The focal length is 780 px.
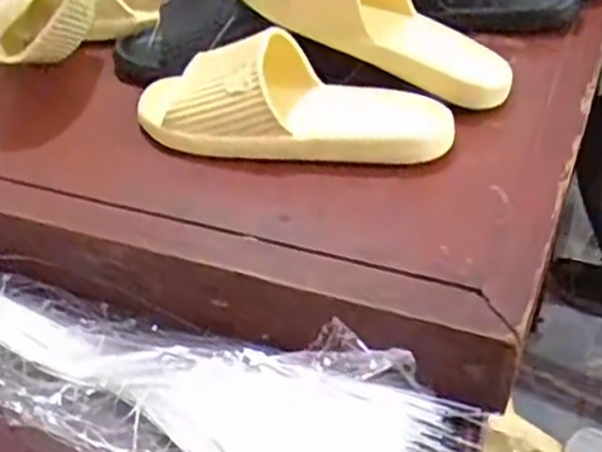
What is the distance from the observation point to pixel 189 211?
52.7 centimetres

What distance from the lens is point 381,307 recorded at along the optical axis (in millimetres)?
451

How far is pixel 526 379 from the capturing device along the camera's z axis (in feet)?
4.869

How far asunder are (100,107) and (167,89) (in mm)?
66

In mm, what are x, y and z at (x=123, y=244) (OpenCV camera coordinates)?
(-115, 12, 507)

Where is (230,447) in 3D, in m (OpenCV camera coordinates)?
(-0.040, 0.127, 0.448)

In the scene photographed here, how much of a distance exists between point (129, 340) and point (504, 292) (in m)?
0.239

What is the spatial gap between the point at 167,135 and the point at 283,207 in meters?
0.119

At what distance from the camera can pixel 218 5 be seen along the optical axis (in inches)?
26.51

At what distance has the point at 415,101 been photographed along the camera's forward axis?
2.006 ft

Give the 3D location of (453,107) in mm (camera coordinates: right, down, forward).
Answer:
(119, -92, 610)

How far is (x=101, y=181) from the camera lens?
560mm

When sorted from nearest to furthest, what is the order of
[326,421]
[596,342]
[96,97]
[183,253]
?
[326,421] < [183,253] < [96,97] < [596,342]

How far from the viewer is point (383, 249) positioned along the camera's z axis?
0.493 meters

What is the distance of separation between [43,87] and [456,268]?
1.336ft

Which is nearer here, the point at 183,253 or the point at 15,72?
the point at 183,253

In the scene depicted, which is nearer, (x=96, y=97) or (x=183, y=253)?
(x=183, y=253)

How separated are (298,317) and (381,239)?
74 mm

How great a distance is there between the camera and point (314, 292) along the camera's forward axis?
0.467m

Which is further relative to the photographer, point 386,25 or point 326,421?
point 386,25

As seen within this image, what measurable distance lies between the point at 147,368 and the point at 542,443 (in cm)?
100.3

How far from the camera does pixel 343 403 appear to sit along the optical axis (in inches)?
17.51

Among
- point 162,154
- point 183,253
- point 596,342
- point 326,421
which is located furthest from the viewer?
point 596,342
